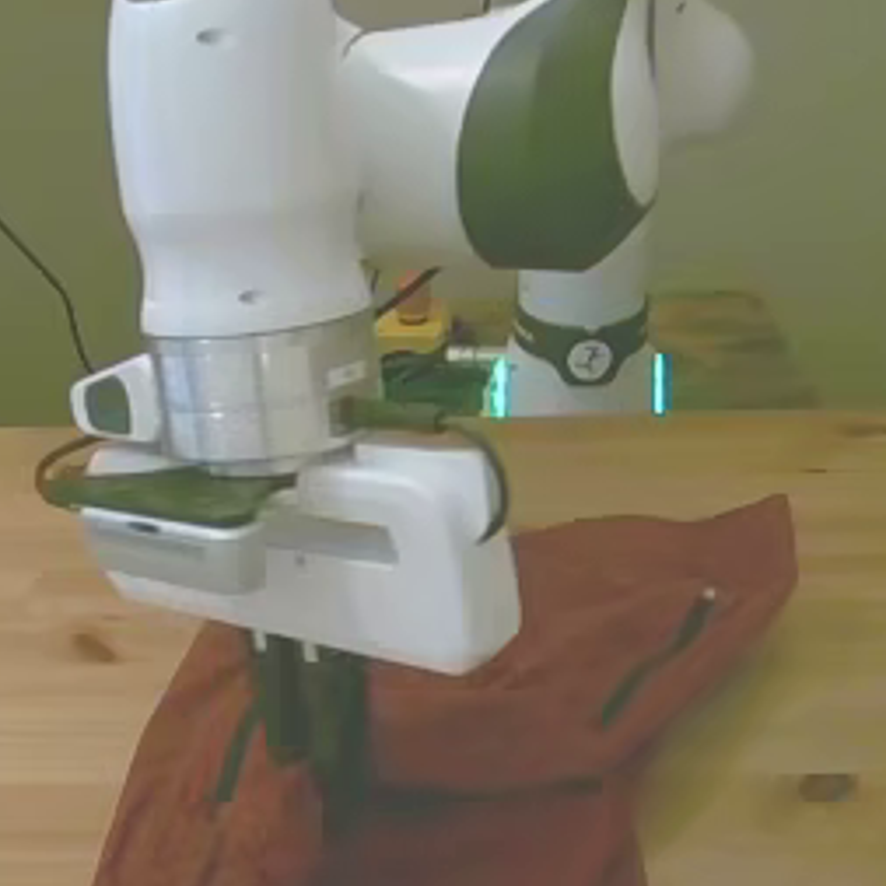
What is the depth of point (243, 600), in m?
0.548
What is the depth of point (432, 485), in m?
0.471
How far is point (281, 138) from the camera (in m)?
0.462
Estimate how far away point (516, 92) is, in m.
0.489
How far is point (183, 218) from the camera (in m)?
0.470
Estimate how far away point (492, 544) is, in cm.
48.4
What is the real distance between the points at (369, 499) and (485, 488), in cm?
4.3
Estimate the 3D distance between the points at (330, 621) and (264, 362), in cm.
10.3
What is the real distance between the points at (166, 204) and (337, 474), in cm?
11.0
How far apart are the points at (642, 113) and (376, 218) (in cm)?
10.7
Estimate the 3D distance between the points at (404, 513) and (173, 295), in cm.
11.2
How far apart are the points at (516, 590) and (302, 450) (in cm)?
9.2
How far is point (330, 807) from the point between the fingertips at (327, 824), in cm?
2.0
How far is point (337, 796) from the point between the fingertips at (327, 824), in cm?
2.1
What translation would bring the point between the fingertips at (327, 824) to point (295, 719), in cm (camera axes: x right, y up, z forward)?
-1.2, 4.8, -2.5
